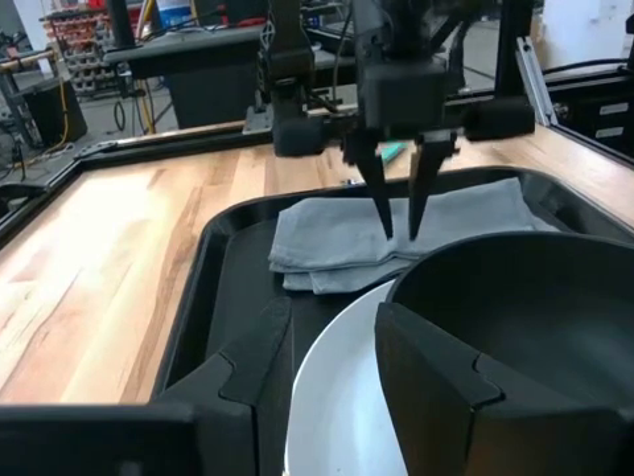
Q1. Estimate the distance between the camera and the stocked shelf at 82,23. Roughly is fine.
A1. 4707 mm

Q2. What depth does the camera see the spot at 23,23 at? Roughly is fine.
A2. 4497 mm

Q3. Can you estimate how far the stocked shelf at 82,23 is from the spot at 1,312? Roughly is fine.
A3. 5513 mm

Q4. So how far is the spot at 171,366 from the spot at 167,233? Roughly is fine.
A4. 259 mm

